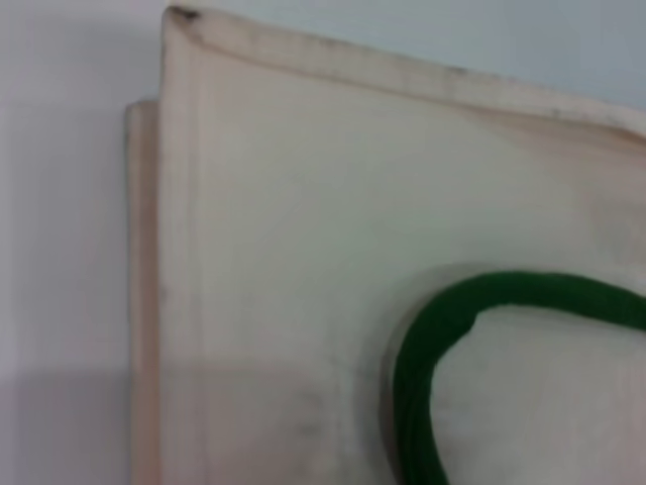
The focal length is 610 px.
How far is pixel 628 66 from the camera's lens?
376mm

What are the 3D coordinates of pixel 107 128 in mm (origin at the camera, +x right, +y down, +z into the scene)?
(-72, -40, 213)

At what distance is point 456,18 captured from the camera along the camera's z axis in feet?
1.04

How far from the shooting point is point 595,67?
1.183 ft

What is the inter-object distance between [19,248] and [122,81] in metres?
0.07

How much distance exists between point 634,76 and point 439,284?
0.759 ft

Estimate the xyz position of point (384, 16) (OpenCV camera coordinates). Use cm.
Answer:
(3.2, -10.8, 29.1)

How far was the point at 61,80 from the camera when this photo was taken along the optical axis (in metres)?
0.21

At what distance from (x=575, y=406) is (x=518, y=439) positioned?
36 mm

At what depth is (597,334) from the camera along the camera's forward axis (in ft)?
0.89

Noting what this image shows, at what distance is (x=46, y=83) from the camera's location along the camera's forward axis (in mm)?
208

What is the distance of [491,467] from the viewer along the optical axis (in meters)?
0.23

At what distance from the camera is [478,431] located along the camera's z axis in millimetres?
233

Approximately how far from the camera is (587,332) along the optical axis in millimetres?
270

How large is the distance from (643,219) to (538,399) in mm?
110

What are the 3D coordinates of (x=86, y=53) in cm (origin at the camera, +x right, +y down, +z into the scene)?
(-8.0, -6.7, 21.7)

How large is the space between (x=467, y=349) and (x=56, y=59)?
0.18 meters

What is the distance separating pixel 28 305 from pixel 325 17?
172mm
